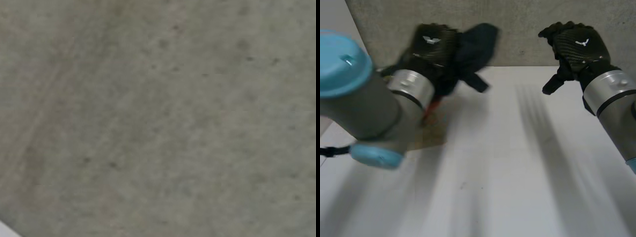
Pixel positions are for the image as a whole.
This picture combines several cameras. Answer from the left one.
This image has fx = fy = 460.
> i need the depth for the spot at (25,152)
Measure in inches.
26.6 in
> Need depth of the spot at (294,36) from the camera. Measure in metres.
0.628 m
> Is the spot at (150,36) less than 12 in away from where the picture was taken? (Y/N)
N
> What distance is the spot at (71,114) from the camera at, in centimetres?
66.7 cm
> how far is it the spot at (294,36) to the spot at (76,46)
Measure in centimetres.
29.9 cm
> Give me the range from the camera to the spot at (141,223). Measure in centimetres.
65.2 cm
